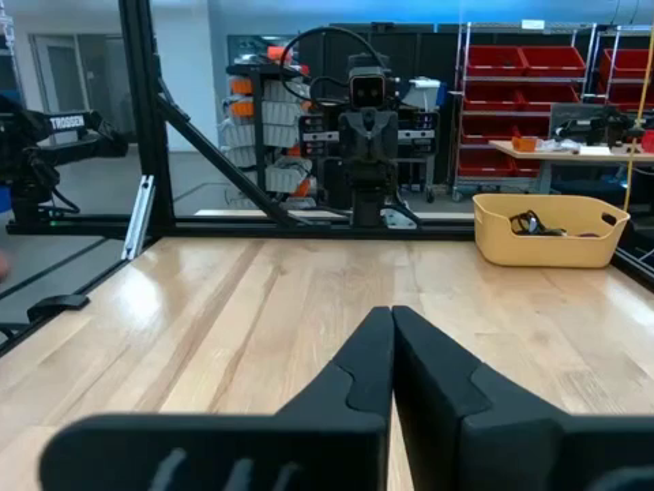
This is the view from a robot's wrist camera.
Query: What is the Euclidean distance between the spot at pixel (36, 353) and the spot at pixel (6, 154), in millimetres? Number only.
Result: 459
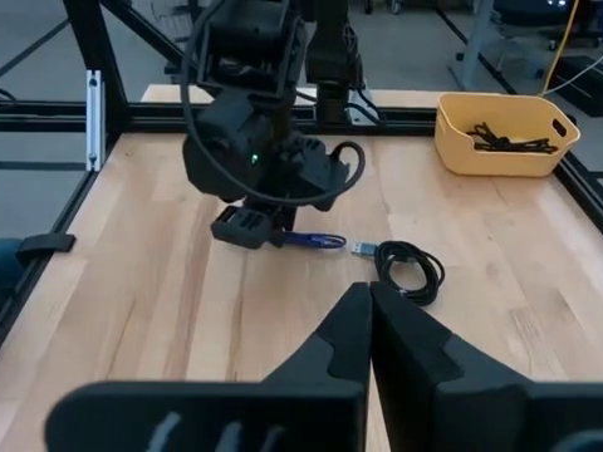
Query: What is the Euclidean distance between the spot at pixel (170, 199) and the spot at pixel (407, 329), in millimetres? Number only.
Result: 540
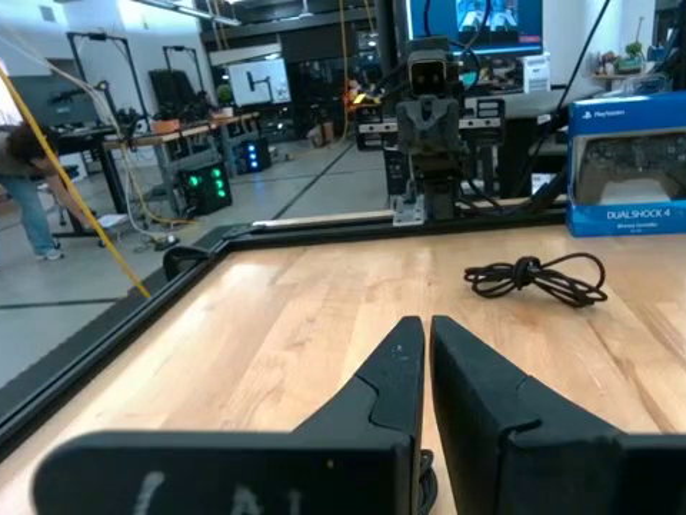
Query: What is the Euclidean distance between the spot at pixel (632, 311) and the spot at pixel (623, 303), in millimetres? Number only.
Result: 15
